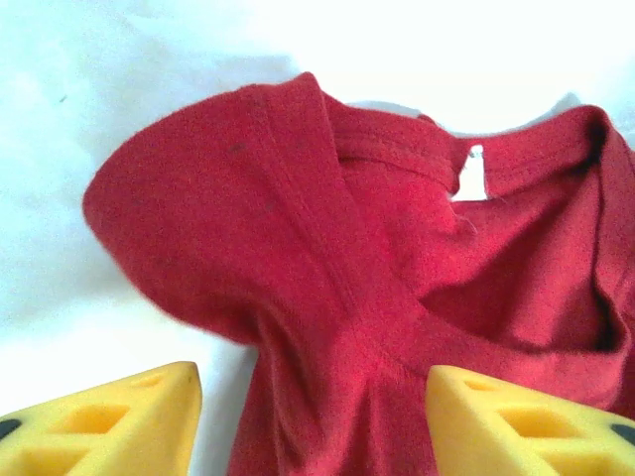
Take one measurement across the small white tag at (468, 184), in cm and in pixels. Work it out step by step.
True size ≈ 1.9 cm
Opposite edges: (467, 156), (469, 201)
Size in pixels = √((469 − 467)² + (201 − 156)²) = 45 px
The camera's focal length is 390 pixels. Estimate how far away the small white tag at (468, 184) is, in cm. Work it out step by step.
Distance = focal length × true size ÷ size in pixels = 390 × 1.9 ÷ 45 = 16.5 cm
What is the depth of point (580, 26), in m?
0.198
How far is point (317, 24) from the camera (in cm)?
14.0
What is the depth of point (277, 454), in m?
0.126
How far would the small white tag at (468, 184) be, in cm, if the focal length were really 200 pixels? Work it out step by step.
Distance = focal length × true size ÷ size in pixels = 200 × 1.9 ÷ 45 = 8.4 cm
